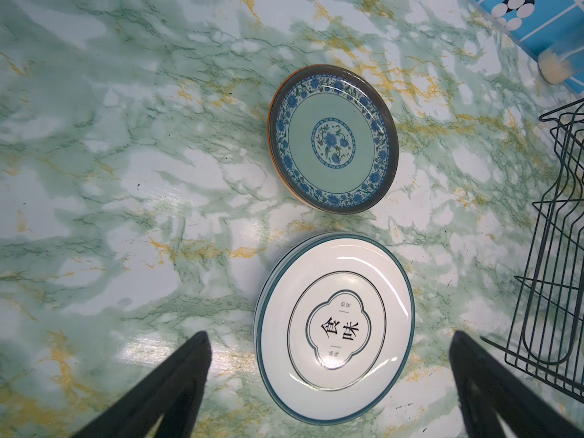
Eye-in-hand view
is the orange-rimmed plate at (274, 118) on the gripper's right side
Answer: No
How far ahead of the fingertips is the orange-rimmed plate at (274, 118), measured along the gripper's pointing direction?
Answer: 18.3 centimetres
